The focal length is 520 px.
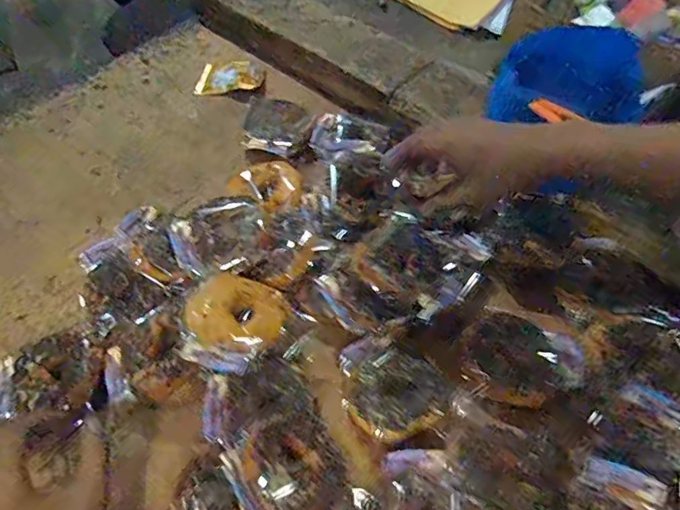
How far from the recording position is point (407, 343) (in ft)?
1.661

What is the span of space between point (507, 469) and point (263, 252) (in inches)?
11.86

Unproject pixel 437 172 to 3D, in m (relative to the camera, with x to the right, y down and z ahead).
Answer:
(0.112, -0.094, 0.590)

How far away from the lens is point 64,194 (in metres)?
0.645

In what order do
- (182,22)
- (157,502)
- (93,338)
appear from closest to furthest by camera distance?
(157,502), (93,338), (182,22)

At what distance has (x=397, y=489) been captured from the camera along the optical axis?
0.417m

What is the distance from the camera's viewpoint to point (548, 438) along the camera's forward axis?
45.3cm

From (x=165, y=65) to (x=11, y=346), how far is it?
486 millimetres

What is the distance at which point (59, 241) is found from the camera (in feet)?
1.984

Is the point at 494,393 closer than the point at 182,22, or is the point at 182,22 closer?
the point at 494,393

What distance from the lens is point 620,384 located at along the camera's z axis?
46.9cm

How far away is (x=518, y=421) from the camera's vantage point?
465mm

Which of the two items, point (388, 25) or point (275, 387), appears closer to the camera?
point (275, 387)

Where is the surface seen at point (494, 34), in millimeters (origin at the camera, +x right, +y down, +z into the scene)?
(247, -354, 828)

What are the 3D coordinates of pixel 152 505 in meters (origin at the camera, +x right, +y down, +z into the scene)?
(-0.160, 0.213, 0.439)

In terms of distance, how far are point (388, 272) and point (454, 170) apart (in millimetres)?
169

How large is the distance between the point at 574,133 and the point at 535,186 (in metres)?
0.069

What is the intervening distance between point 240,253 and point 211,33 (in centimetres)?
49.2

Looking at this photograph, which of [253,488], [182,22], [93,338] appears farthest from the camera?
[182,22]

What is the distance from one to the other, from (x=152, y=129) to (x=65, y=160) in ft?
0.396

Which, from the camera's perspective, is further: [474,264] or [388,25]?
[388,25]

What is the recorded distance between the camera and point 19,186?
65.0 cm

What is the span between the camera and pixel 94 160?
2.226 feet
